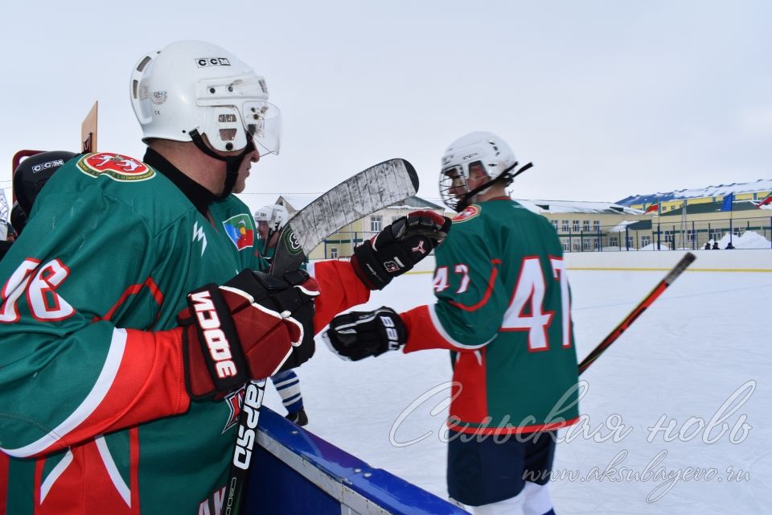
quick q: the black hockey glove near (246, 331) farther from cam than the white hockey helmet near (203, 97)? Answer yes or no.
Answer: No.
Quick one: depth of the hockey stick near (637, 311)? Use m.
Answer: About 2.37 m.
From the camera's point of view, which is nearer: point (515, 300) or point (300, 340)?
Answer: Point (300, 340).
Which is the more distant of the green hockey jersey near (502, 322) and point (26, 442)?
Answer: The green hockey jersey near (502, 322).
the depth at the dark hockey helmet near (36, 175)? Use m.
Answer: About 1.68 m.
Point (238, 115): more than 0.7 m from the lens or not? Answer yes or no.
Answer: Yes.
